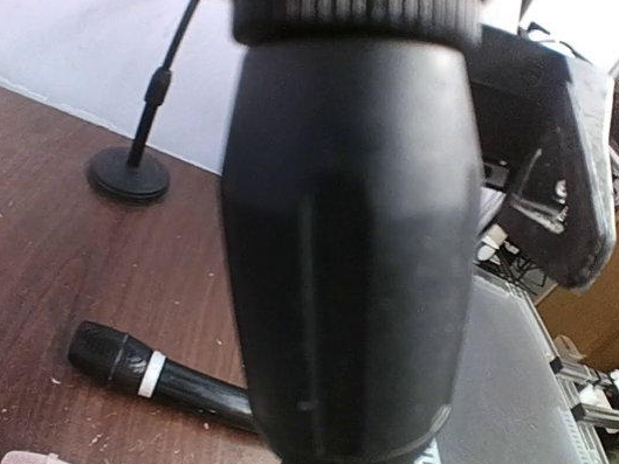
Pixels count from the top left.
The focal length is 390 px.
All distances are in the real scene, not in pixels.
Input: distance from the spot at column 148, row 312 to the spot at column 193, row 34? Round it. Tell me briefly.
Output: That's roughly 41cm.
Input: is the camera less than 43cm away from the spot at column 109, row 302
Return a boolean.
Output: True
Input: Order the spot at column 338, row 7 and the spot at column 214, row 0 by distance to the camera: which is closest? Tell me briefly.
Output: The spot at column 338, row 7 is in front.
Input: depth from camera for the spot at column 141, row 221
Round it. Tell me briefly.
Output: 43cm or so.
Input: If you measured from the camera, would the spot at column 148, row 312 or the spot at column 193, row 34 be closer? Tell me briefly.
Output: It's the spot at column 148, row 312.
